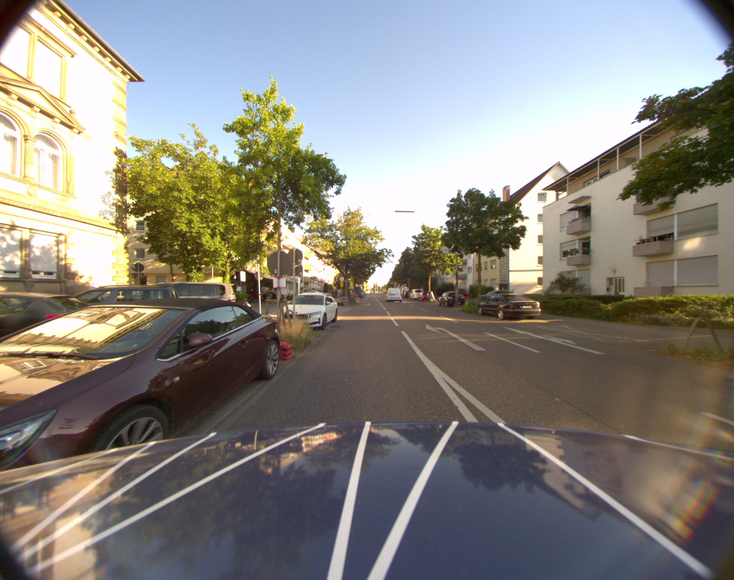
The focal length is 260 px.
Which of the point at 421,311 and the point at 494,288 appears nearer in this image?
the point at 421,311

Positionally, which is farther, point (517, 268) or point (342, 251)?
point (517, 268)

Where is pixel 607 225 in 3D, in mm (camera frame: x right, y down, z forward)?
(18850, -5285, 20295)

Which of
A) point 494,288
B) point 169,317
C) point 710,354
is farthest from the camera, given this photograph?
point 494,288

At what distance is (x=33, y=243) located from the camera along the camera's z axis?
32.8 ft

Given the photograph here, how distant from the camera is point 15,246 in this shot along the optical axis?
9504mm

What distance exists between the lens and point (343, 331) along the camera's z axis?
35.2ft

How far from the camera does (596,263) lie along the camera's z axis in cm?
2132

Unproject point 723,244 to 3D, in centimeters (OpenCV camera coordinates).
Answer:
(1865, -253, 1355)

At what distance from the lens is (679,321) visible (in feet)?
36.0

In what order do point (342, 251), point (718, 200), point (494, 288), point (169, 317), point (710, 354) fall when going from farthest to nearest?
point (494, 288) → point (342, 251) → point (718, 200) → point (710, 354) → point (169, 317)

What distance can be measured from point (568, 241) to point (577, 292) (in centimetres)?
528

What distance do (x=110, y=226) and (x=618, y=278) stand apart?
32576mm

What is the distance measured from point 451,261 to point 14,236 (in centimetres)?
3594

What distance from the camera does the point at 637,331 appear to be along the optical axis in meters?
10.3

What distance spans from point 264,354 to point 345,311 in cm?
1557

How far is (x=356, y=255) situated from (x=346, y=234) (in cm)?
412

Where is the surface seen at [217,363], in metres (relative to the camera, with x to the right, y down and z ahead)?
(-1.76, 0.82, 3.01)

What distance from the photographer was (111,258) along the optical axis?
12.8m

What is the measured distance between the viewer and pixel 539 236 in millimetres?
33422

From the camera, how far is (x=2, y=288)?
29.7 ft

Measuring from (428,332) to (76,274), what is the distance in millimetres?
15261

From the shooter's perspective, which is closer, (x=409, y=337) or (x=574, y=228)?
(x=409, y=337)
